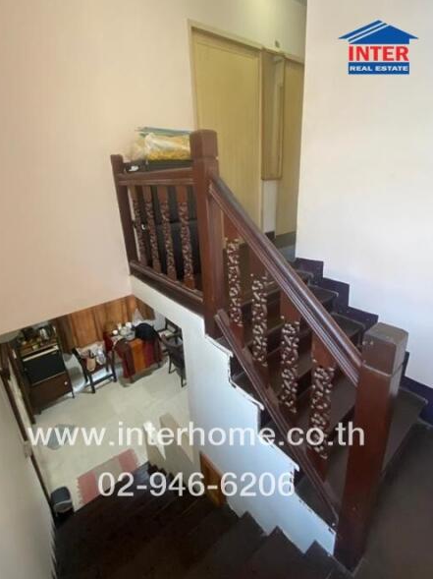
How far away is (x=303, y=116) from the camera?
1955mm

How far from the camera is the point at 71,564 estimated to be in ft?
7.83

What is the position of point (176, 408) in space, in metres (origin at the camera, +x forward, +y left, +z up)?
(4.40, 0.62, -1.79)

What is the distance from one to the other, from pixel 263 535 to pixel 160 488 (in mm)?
1613

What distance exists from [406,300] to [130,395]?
4.22 m

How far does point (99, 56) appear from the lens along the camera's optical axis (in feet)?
5.76

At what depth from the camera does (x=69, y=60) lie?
5.43 feet

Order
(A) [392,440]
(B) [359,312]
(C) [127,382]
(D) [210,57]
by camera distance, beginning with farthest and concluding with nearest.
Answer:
(C) [127,382] > (D) [210,57] > (B) [359,312] > (A) [392,440]

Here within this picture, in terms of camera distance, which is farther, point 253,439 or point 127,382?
point 127,382

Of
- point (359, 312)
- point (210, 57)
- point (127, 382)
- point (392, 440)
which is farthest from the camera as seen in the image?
point (127, 382)

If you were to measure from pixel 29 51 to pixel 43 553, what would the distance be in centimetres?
323

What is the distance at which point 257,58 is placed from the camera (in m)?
2.59

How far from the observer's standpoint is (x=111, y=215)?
6.83ft

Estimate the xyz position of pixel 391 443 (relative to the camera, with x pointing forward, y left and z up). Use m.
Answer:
(1.52, -0.90, -0.79)

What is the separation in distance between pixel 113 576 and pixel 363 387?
7.57 feet

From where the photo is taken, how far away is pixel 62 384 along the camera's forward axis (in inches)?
176

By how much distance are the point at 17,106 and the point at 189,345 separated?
1773 millimetres

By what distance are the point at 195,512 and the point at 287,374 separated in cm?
198

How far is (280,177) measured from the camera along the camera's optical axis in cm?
309

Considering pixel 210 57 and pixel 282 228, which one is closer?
pixel 210 57

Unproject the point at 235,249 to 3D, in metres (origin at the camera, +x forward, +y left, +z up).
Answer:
(1.31, -0.09, 0.19)

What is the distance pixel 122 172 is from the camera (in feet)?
6.42
